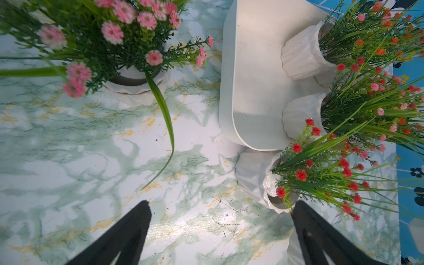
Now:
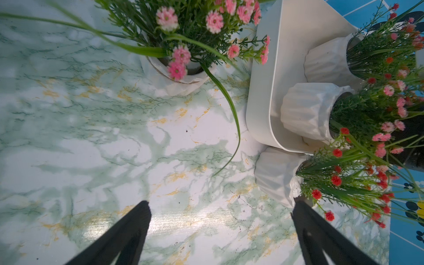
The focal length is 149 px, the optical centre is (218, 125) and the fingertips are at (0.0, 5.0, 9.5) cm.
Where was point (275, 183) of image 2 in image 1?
[252, 184]
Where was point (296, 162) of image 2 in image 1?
[269, 160]
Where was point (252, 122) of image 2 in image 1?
[223, 123]
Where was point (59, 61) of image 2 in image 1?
[16, 87]
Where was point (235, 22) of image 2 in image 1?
[138, 30]
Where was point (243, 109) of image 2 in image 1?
[216, 111]
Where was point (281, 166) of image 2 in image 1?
[256, 166]
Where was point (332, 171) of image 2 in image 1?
[305, 165]
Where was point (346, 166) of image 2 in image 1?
[318, 159]
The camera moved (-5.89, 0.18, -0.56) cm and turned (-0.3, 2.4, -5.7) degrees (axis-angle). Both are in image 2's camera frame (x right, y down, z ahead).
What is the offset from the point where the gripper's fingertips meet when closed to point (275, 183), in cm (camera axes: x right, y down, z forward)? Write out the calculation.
In image 1: (252, 184)
Lens distortion: small
With the camera's turn undone = (252, 184) rotated by (0.3, -2.4, 5.7) degrees = (240, 185)
Disparity in x = 240 - 275 = -35 px
Pixels from centre = 240 - 218 = 22 px
Depth = (focal length × move right - pixels from centre × move ahead) / disparity = (149 × (-5.89) - 22 × (-0.56)) / (-35) = (-877.61 - (-12.32)) / (-35) = -865.29 / (-35) = 24.7 cm
Right of the camera ≈ 9.5 cm
Down from the camera ≈ 9.2 cm
From the fingertips = (right, down, depth) - fingertips = (9.5, 9.2, 24.7) - (0.0, 5.0, 9.5) = (9.5, 4.2, 15.2) cm
If I closed now, would that point be between the fingertips? no
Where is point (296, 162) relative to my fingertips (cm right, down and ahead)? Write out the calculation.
In image 1: (269, 160)
Lens distortion: small
With the camera's turn undone = (269, 160) rotated by (0.3, -2.4, 5.7) degrees = (258, 163)
Disparity in x = 258 - 296 = -38 px
Pixels from centre = 258 - 218 = 40 px
Depth = (focal length × move right - pixels from centre × move ahead) / disparity = (149 × (-5.89) - 40 × (-0.56)) / (-38) = (-877.61 - (-22.4)) / (-38) = -855.21 / (-38) = 22.5 cm
Right of the camera ≈ 11.8 cm
Down from the camera ≈ 5.3 cm
From the fingertips = (right, down, depth) - fingertips = (11.8, 5.3, 22.5) - (0.0, 5.0, 9.5) = (11.8, 0.3, 13.0) cm
If I closed now, would that point be between the fingertips? no
